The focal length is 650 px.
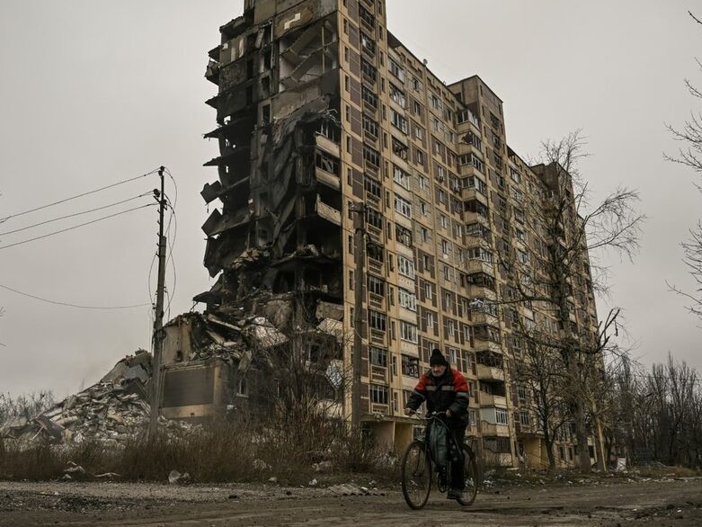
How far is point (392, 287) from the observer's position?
52263mm

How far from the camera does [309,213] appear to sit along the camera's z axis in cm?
4908

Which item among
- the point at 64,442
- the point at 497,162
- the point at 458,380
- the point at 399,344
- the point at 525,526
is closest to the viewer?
the point at 525,526

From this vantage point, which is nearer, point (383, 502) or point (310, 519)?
point (310, 519)

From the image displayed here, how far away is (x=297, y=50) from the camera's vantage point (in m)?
54.2

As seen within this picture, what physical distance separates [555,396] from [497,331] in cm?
2926

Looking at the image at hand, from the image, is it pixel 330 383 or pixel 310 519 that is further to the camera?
pixel 330 383

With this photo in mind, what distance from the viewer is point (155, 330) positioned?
2533 centimetres

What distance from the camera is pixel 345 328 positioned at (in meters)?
44.7

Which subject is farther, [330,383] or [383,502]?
[330,383]

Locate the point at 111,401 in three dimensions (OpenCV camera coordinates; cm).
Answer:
(-1602, 923, 4305)

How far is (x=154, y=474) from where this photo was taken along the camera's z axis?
1582cm

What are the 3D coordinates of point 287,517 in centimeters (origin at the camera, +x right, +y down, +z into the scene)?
(-79, 312, 805)

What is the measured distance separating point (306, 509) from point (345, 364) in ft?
76.3

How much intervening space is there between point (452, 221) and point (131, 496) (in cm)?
5735

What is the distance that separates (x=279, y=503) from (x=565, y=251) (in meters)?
20.4

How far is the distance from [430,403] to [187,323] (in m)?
41.3

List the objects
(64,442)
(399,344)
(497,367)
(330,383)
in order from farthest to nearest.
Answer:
1. (497,367)
2. (399,344)
3. (64,442)
4. (330,383)

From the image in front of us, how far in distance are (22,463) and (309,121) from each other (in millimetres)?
37302

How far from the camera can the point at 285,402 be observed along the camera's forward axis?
19661mm

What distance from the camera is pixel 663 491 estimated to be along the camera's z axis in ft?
51.5

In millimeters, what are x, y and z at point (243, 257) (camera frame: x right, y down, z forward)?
(-8470, -476, 50609)

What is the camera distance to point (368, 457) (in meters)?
18.6
